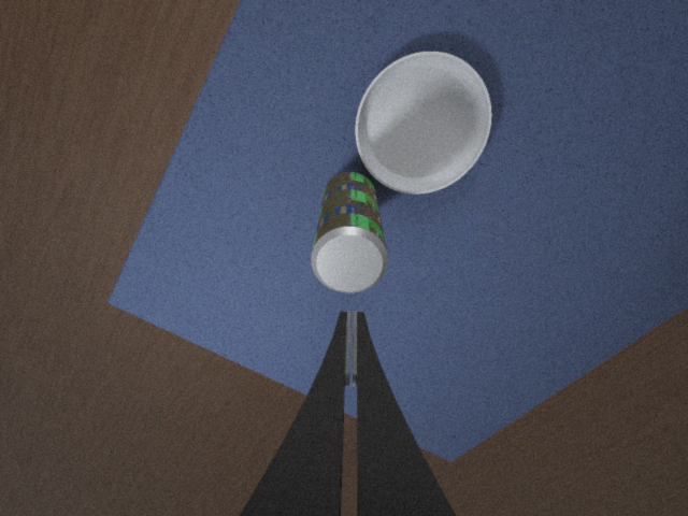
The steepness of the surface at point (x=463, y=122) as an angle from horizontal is 0°.
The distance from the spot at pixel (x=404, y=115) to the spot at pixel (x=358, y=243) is 0.149 metres.
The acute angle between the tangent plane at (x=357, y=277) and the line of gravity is 90°.
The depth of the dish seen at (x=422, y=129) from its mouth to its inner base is 0.015 metres.
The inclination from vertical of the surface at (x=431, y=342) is 90°.
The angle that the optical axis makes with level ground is 60°.
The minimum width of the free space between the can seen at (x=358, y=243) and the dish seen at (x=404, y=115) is 0.008 metres.
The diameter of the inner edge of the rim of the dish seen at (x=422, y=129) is 0.112 metres.
